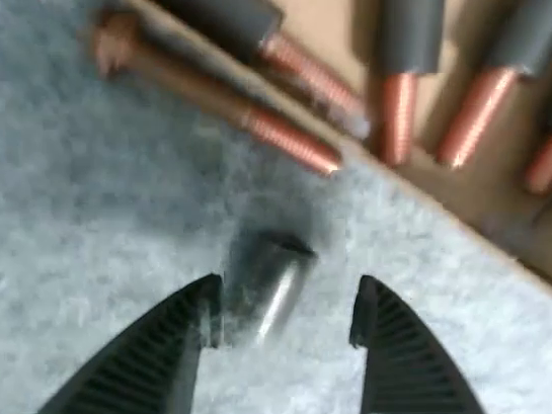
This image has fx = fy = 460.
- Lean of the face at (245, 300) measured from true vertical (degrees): 28
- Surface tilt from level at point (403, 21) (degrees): 13
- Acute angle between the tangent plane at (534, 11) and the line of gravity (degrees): 76
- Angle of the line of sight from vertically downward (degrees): 12
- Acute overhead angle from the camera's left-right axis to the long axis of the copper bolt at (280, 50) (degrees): 37
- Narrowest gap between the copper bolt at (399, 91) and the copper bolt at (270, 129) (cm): 1
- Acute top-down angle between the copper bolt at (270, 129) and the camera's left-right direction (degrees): 30
